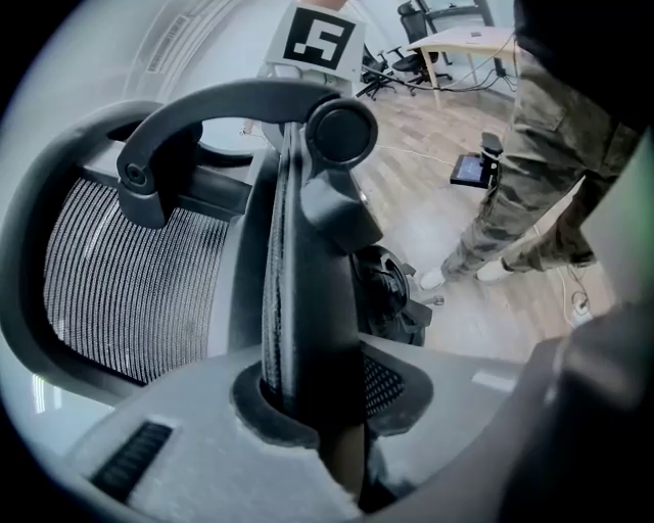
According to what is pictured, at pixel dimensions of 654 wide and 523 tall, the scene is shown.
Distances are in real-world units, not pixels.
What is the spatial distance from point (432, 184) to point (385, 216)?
1.462 feet

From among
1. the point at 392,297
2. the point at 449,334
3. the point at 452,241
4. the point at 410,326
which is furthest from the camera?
the point at 452,241

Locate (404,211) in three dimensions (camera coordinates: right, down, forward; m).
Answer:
(0.587, -0.366, 1.074)

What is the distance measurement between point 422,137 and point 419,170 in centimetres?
44.6

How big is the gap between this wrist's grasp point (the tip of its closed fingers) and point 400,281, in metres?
0.21

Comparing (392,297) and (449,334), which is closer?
(392,297)

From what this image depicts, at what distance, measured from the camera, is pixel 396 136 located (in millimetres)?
1301

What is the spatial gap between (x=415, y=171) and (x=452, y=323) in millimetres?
1173

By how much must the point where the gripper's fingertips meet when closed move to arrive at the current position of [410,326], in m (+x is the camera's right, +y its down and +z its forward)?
(0.228, 0.135, 0.276)

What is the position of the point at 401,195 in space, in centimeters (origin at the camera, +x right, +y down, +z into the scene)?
(59.9, -52.0, 112.3)

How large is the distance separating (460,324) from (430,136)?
1.58 meters

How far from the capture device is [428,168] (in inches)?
39.76

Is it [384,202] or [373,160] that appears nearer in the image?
[384,202]

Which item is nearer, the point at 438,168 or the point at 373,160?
the point at 438,168

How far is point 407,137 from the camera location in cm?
121.4

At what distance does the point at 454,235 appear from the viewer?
0.80m

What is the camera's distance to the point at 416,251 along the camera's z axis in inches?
37.20

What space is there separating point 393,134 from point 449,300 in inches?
67.85

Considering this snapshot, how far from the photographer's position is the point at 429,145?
1.04 meters

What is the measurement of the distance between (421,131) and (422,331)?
177.6cm

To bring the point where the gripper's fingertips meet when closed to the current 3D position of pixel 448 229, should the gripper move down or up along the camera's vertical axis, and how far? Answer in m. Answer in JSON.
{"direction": "up", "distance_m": 0.252}

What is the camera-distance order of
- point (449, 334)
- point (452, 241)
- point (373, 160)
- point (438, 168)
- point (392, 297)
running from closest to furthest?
point (392, 297)
point (449, 334)
point (452, 241)
point (438, 168)
point (373, 160)

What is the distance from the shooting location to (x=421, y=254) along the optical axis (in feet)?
3.01

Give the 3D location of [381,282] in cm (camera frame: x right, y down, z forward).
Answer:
(9.7, 4.0, 26.4)

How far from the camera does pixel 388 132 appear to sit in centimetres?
139.2

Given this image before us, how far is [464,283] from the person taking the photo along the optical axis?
705 millimetres
